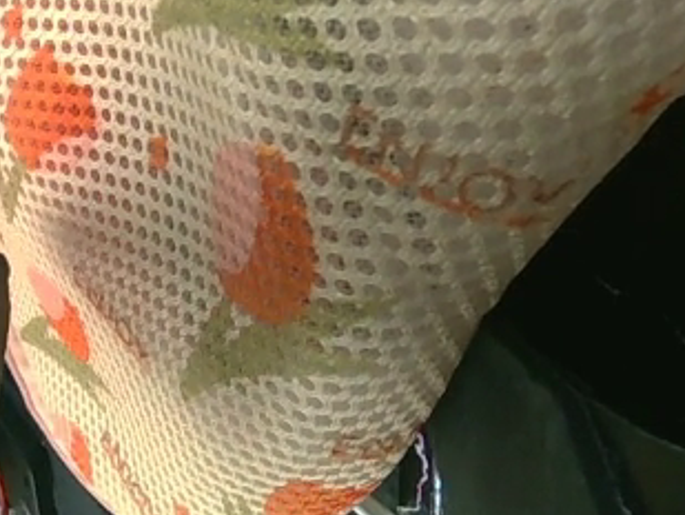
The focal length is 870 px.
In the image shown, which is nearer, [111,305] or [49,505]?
[111,305]

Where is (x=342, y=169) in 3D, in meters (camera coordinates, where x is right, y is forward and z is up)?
(0.000, 0.094, 0.009)

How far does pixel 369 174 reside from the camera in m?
0.093

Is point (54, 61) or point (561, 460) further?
point (54, 61)

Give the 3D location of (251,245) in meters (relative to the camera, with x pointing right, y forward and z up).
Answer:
(-0.011, 0.109, 0.002)

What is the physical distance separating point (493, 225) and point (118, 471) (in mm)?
103

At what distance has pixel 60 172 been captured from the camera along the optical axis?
0.135 meters

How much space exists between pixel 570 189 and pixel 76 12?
0.233 feet

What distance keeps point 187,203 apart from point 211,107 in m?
0.017

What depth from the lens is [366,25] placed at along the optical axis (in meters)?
0.083

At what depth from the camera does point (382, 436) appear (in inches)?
4.85

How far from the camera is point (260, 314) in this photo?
0.115 meters

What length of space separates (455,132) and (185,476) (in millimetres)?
87

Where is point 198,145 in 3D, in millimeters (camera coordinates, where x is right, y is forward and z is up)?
(-18, 108, 14)

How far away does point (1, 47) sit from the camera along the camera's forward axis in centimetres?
13.6

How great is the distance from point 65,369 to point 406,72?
111 mm

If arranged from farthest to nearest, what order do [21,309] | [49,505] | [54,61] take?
[49,505] > [21,309] > [54,61]

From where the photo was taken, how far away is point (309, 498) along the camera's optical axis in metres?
0.135

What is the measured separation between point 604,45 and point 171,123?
0.055m

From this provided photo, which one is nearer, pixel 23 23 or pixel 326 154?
pixel 326 154

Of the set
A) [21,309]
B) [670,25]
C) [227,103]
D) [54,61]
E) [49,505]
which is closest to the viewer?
[670,25]

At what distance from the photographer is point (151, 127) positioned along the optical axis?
11.4cm

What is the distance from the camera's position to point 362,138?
91 mm
